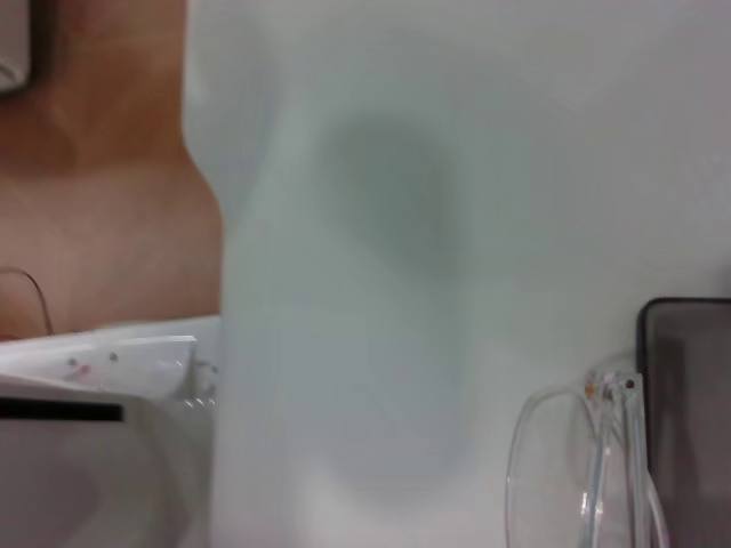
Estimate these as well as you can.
The actual distance between point 613,260 and point 311,24 is close to 7.4 in.
Measured from the camera, point 641,340 is 11.2 in away.
Point 613,260 sits 11.6 in from the camera.
A string stretched from point 388,314 to point 641,340 would measure 4.2 in.
The estimated distance from point 632,429 to point 511,252 is 3.4 in.
